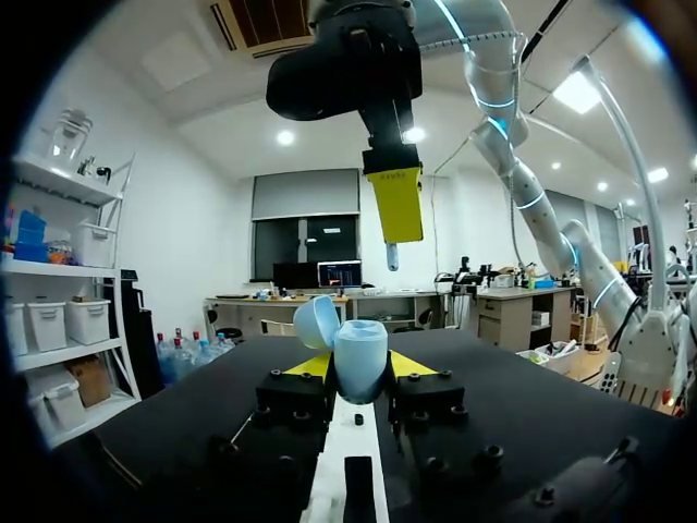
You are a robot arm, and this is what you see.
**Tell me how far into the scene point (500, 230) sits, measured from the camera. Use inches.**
Approx. 109.9 inches

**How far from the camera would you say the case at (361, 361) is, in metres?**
Approx. 0.101 metres

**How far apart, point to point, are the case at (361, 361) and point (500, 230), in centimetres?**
Approx. 339.8 centimetres

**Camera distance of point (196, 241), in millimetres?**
Approx. 2108 millimetres

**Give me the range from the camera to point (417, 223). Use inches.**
Approx. 4.4 inches

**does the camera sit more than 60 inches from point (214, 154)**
Yes

